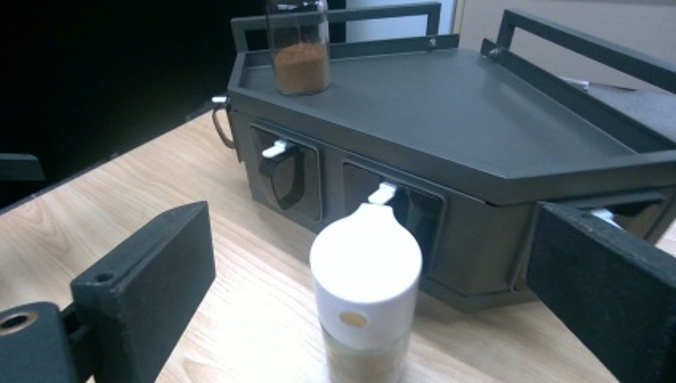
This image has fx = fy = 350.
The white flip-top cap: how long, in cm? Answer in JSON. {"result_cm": 8.3}
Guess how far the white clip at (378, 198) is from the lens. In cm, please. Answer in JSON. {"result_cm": 25.1}
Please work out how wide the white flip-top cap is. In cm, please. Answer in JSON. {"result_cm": 5.7}
